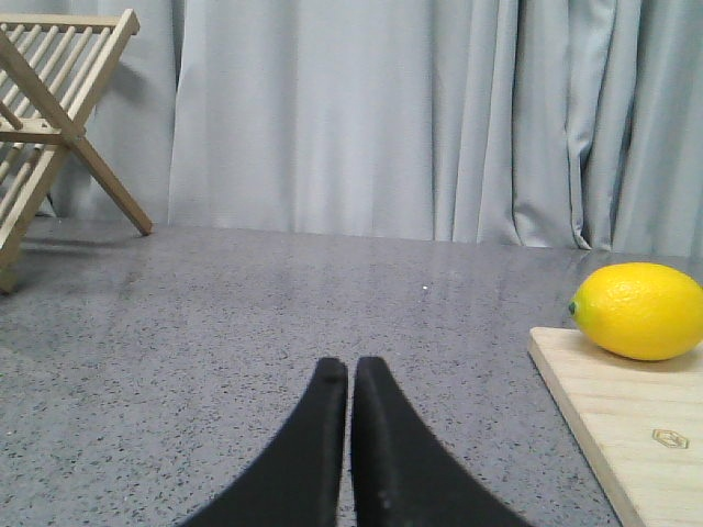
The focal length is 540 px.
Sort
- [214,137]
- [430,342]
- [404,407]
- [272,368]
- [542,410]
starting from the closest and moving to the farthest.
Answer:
1. [404,407]
2. [542,410]
3. [272,368]
4. [430,342]
5. [214,137]

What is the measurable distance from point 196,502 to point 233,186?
1.782ft

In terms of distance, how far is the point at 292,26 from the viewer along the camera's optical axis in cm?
71.7

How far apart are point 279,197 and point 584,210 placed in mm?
410

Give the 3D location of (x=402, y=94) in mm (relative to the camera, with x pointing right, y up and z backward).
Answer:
(65, 188, -697)

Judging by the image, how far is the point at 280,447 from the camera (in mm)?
78

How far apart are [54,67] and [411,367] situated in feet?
1.830

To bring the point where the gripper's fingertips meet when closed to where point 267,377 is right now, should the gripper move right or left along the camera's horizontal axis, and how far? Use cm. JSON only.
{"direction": "left", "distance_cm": 5.7}

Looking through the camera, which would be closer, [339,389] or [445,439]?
[339,389]

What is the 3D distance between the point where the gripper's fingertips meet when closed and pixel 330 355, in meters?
0.289

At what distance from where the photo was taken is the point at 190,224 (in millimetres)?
770

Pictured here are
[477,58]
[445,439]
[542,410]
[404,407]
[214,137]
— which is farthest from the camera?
[214,137]

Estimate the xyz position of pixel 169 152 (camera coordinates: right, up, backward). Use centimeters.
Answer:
(-25.1, 12.3, -74.7)

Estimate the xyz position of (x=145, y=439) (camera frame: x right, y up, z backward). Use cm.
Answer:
(-11.2, -10.7, -29.5)

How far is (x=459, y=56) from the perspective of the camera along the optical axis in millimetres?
691

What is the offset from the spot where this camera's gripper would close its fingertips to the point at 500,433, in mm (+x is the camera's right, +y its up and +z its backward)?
(85, -77, -196)

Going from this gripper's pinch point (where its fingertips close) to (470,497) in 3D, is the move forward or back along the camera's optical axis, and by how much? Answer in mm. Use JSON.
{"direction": "back", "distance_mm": 49}

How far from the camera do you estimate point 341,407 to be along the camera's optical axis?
9.1cm

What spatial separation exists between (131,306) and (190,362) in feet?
0.416

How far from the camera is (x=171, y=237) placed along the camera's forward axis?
699mm

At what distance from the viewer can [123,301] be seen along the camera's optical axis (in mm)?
486

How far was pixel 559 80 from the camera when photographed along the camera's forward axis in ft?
2.165

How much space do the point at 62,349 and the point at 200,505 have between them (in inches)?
8.06

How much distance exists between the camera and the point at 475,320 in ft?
1.562

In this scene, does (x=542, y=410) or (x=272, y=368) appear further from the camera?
(x=272, y=368)

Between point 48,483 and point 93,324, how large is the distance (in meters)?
0.195

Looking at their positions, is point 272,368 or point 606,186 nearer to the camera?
point 272,368
